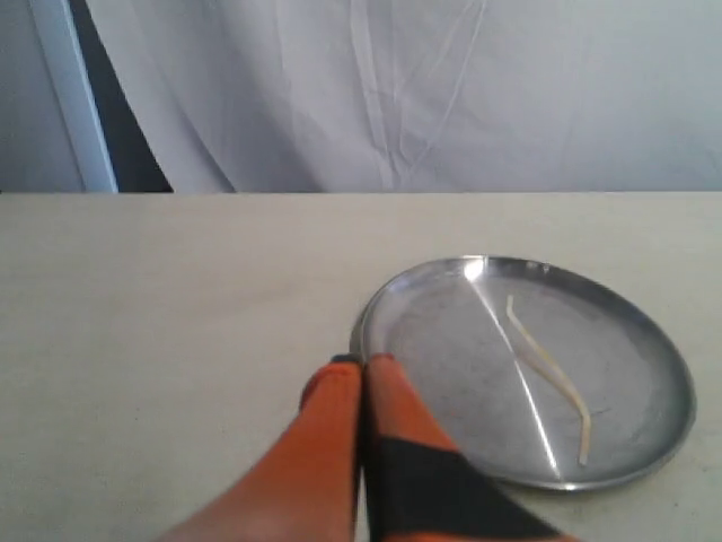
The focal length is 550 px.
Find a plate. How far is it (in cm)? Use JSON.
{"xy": [440, 316], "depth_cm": 50.5}
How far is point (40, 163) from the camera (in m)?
0.97
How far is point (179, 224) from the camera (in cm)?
64.5
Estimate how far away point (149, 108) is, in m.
0.79
